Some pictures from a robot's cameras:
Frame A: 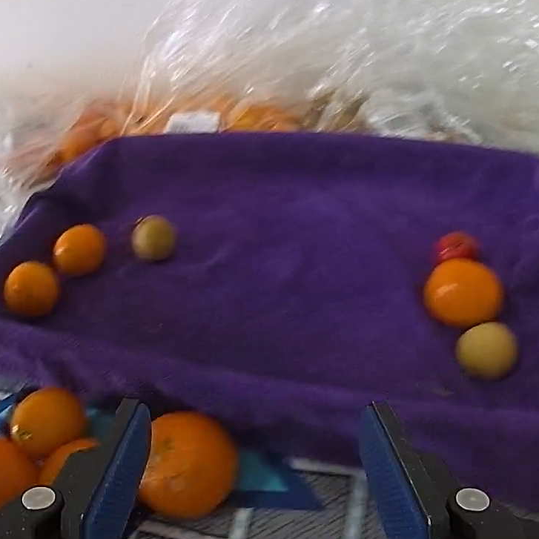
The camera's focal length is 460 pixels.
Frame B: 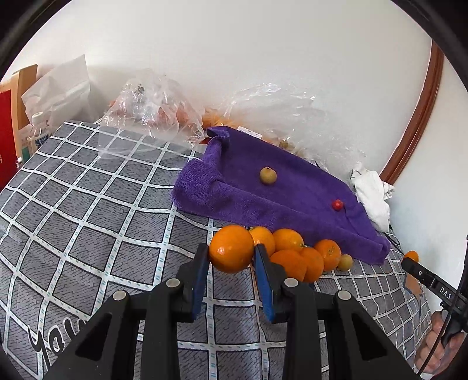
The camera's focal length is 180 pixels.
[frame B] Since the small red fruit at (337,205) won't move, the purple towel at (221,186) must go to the right in the image to meet it.
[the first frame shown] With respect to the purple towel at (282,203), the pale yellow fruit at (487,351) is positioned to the right in the frame.
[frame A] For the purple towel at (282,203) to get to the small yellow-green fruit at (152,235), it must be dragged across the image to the left.
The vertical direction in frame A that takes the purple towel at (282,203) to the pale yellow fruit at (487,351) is down.
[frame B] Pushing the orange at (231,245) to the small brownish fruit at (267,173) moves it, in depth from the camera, farther
